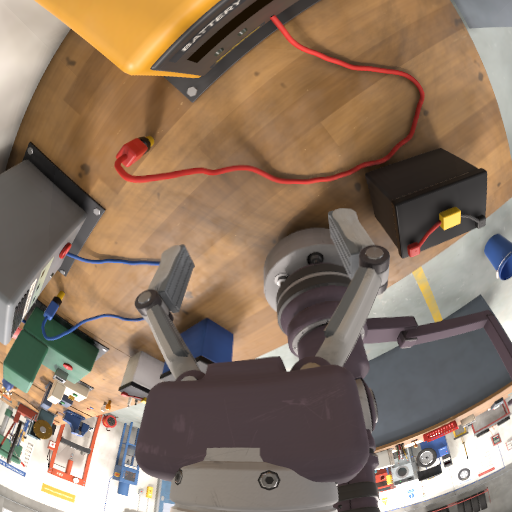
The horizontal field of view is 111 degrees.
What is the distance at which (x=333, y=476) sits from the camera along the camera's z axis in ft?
0.119

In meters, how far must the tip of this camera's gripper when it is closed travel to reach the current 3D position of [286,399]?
0.087

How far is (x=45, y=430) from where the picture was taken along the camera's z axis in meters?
1.147

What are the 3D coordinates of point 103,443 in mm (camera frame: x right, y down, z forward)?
(-2763, 3397, 3365)

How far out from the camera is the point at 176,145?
323 mm

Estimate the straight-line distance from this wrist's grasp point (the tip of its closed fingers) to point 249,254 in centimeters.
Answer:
30.2

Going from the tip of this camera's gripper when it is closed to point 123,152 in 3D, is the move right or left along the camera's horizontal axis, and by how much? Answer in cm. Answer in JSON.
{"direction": "left", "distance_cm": 14.7}

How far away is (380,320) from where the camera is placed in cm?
37.3

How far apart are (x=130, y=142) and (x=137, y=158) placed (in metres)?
0.021

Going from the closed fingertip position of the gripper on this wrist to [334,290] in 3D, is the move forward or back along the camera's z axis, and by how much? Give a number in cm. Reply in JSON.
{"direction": "forward", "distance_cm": 19.4}

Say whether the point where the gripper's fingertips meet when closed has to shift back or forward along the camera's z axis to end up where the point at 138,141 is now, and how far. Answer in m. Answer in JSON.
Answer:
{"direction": "forward", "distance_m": 0.143}

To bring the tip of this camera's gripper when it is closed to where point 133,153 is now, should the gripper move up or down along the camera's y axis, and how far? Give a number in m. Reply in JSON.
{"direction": "up", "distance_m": 0.109}

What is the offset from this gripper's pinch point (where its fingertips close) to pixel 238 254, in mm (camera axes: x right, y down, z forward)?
(-29, 2, 302)

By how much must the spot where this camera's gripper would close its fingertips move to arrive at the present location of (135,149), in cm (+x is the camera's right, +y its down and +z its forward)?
(-13.6, -11.5, 12.9)

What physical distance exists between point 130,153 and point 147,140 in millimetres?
48

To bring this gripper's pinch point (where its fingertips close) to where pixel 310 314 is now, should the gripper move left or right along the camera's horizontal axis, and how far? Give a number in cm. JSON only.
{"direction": "right", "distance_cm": 6.6}

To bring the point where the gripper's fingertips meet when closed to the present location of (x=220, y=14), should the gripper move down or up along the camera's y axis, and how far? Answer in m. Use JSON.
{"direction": "up", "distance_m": 0.141}

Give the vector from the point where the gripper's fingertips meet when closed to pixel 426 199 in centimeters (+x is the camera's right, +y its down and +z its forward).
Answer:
(19.2, -6.0, 12.2)

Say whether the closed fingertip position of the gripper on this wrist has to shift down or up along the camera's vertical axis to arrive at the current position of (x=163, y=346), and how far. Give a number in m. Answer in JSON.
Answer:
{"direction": "down", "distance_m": 0.035}

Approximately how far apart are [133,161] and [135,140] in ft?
0.100
